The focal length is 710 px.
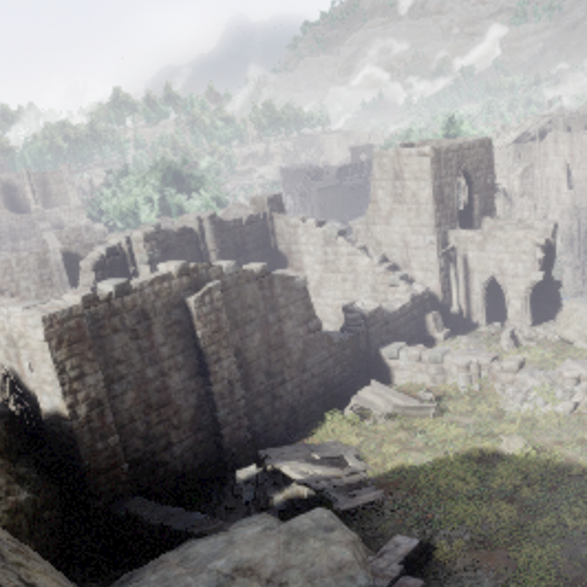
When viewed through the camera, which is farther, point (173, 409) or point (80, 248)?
point (80, 248)

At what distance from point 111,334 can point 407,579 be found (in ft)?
37.7

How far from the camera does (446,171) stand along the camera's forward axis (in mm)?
39154

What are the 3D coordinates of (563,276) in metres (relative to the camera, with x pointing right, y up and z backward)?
(24.47, 1.47, -61.61)

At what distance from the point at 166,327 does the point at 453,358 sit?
39.4 ft

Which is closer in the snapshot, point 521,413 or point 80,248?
point 521,413

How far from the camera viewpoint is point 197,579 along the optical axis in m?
15.9

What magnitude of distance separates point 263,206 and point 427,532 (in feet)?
82.0

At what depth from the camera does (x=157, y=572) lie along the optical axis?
16830 millimetres

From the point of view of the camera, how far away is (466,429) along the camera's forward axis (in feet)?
81.0

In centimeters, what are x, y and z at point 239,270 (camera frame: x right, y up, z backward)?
(-174, 67, -2585)

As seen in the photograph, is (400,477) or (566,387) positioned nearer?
(400,477)

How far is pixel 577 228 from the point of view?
6833 centimetres

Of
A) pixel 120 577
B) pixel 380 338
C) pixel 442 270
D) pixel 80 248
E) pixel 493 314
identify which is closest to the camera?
pixel 120 577

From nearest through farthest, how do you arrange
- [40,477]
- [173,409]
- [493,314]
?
[40,477], [173,409], [493,314]

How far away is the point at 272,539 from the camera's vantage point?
1654 cm

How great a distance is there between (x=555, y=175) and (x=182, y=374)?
204ft

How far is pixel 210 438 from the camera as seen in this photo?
25.0 metres

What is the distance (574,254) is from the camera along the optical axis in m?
66.4

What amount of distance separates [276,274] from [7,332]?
9.47 metres

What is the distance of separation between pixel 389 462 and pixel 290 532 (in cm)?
750

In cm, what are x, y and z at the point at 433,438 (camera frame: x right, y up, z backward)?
(504, -521, -2442)

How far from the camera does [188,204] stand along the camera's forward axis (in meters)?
84.2
